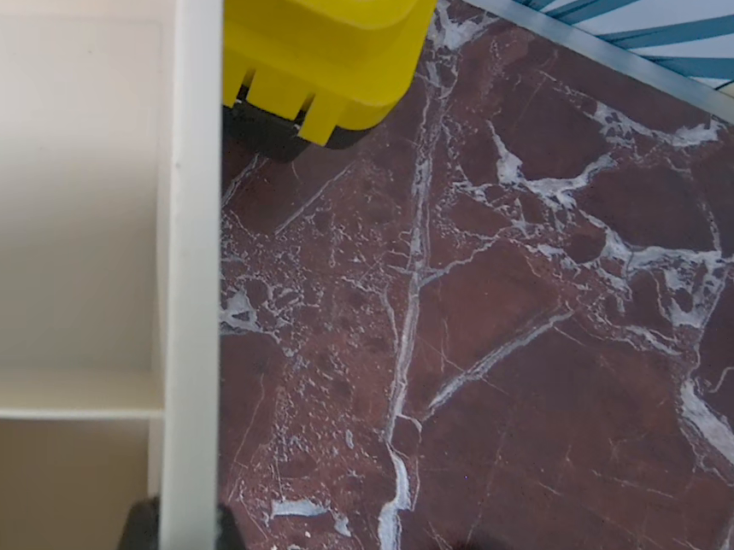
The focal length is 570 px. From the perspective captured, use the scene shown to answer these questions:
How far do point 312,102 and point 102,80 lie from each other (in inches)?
4.69

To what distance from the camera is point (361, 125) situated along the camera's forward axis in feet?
0.85

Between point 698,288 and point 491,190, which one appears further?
point 698,288

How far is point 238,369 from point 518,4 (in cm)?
32.6

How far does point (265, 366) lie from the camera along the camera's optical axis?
0.37m

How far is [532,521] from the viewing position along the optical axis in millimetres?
426

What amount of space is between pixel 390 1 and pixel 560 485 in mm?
320

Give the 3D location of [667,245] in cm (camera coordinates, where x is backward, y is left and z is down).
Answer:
(-47.7, -19.0, -2.3)

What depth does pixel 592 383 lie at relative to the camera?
1.471ft

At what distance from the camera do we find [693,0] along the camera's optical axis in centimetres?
45.2

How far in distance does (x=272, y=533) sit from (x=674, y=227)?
1.092 ft

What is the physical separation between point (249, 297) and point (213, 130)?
0.30 metres

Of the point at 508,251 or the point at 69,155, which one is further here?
the point at 508,251

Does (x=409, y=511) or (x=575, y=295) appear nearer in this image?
(x=409, y=511)

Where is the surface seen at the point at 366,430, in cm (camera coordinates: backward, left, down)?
(-39.3, 0.6, 9.0)

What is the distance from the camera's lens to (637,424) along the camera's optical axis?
0.46 metres

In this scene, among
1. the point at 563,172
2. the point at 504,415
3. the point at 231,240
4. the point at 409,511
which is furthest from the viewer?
the point at 563,172

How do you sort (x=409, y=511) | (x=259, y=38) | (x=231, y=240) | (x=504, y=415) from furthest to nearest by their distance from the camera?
(x=504, y=415), (x=409, y=511), (x=231, y=240), (x=259, y=38)

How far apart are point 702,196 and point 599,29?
0.13 metres

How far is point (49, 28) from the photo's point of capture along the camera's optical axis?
128 mm

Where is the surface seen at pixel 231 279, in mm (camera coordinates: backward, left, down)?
(-370, 88, 4)

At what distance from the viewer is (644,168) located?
47.8 centimetres

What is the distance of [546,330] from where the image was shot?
0.44 meters
